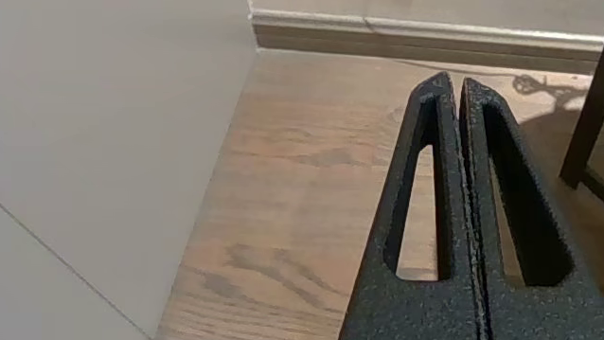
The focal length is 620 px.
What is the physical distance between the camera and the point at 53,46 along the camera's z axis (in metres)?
0.558

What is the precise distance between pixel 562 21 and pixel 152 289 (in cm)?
65.7

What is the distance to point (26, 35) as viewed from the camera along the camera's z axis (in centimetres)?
52.4

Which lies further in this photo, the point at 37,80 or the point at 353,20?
the point at 353,20

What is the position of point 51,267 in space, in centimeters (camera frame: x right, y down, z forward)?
(-21.9, 8.5, 60.2)

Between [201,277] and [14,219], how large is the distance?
32.4 centimetres

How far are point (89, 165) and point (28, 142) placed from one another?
89mm

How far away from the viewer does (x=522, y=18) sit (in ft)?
2.799

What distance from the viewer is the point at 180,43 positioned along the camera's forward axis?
76.9 centimetres

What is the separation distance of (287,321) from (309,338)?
3.6cm

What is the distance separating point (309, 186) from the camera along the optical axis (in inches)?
34.73

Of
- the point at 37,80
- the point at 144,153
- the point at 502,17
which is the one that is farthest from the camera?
the point at 502,17

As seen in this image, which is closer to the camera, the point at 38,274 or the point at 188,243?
the point at 38,274

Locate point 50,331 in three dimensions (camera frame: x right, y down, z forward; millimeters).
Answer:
(-221, 144, 612)

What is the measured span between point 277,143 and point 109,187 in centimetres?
31.0

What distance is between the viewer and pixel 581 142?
735mm

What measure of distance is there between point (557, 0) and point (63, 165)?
649 millimetres

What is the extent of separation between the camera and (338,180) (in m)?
0.878

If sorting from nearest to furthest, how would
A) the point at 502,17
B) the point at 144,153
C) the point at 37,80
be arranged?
1. the point at 37,80
2. the point at 144,153
3. the point at 502,17

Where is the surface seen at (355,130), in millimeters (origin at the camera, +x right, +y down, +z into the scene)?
(81, -60, 919)

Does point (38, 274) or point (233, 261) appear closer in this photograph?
point (38, 274)

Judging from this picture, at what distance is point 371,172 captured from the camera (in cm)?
87.9

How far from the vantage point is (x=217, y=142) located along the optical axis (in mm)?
917
